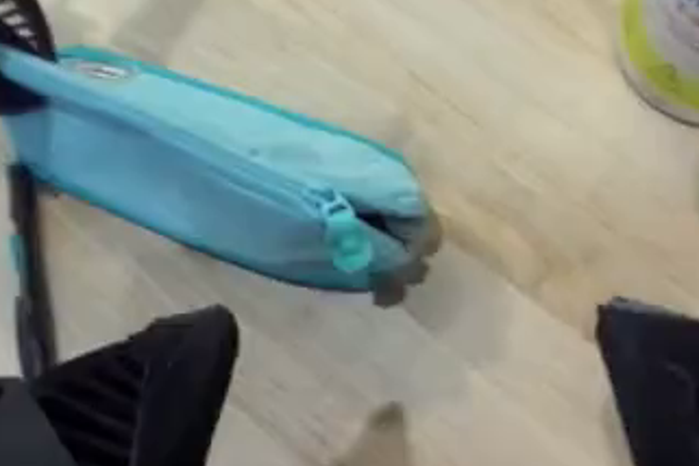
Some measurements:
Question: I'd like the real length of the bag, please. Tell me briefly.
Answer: Lengthwise, the bag comes in at around 8.1 in.

